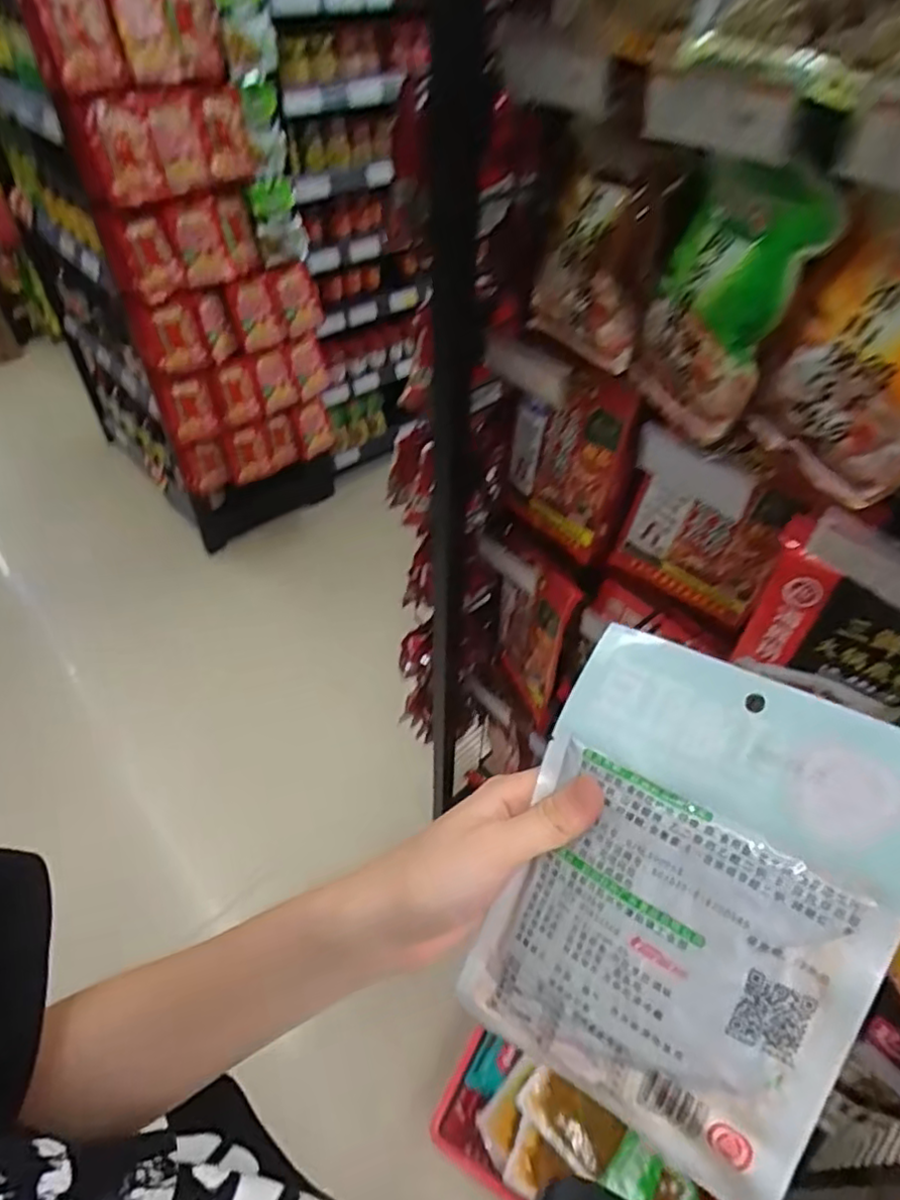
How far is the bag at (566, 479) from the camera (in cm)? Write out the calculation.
Opposite edges: (608, 375), (575, 561)
Actual span ≈ 21.3 cm
Apparent span = √((608 − 575)² + (561 − 375)²) = 189 px
Focal length ≈ 650 px
Depth = focal length × actual span / apparent span = 650 × 21.3 / 189 = 73.3 cm
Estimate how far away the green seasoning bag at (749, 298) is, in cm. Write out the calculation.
Opposite edges: (800, 164), (660, 414)
Actual span ≈ 23.1 cm
Apparent span = √((800 − 660)² + (414 − 164)²) = 287 px
Depth = focal length × actual span / apparent span = 650 × 23.1 / 287 = 52.3 cm
